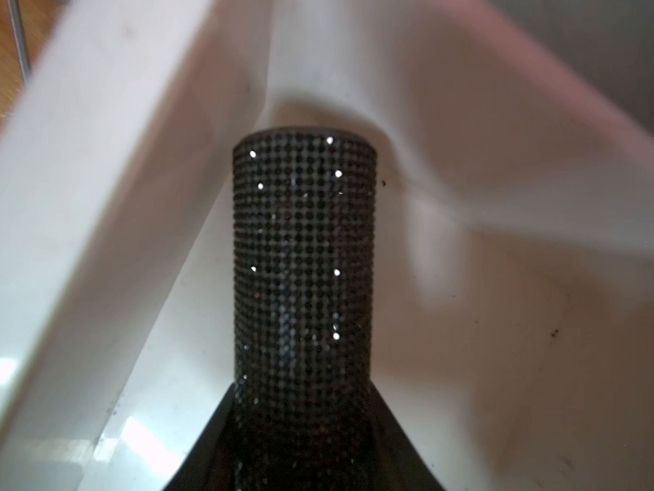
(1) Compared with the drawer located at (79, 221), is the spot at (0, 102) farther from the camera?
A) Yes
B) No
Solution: A) Yes
